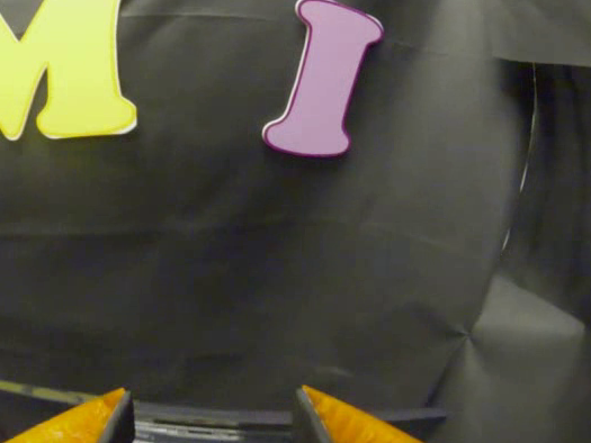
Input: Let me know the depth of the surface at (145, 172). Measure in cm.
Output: About 50.3 centimetres from the camera.
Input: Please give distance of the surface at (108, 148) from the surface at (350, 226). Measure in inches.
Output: Around 16.8 inches.
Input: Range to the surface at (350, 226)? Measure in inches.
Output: It's roughly 25.3 inches from the lens.
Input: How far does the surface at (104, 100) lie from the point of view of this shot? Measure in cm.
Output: 42.2 centimetres, roughly.
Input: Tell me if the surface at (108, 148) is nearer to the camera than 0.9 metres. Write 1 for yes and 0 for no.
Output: 1
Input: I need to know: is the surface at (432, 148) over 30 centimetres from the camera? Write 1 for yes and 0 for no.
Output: 1
